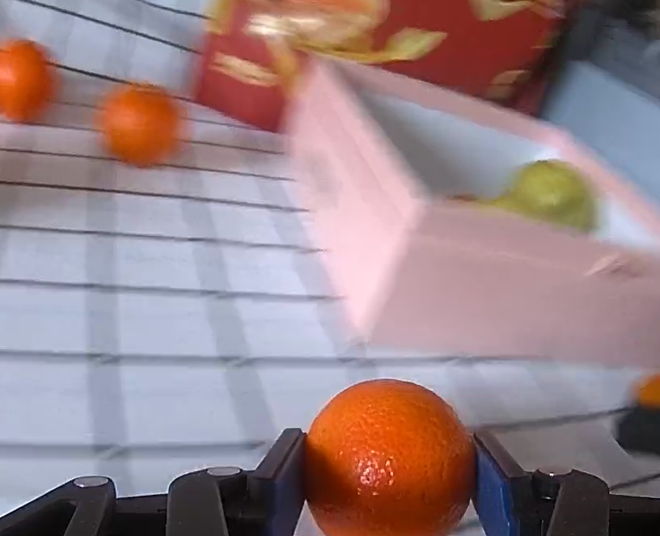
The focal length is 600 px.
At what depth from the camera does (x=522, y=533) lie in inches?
3.80

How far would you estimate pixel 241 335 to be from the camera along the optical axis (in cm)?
22.8

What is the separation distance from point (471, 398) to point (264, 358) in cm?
8.5

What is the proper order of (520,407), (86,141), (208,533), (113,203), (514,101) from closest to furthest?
(208,533) < (520,407) < (113,203) < (86,141) < (514,101)

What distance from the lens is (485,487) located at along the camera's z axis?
0.122m

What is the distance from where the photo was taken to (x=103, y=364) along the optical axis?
0.193 meters

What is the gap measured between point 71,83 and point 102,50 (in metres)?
0.032

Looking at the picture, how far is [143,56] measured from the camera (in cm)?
40.1

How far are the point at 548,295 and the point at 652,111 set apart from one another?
224 mm

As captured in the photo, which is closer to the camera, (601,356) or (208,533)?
(208,533)

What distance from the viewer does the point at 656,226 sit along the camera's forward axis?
1.087 feet

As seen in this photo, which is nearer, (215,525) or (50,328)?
(215,525)

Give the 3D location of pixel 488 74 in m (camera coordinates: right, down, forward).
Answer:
(0.110, -0.139, 0.407)

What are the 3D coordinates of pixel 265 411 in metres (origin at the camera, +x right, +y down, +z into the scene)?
(-0.022, 0.048, 0.199)

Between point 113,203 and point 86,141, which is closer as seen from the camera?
point 113,203

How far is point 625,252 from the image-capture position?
25.0cm

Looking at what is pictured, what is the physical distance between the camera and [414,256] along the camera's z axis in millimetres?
221

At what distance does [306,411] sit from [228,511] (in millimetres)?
111

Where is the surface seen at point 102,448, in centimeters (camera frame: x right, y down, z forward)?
(-6.8, 5.2, 16.4)

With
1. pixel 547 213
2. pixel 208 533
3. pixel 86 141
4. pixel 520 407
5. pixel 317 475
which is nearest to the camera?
pixel 208 533

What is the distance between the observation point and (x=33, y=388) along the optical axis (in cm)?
17.4

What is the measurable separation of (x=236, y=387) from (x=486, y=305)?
0.353ft

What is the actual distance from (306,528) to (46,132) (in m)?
0.272
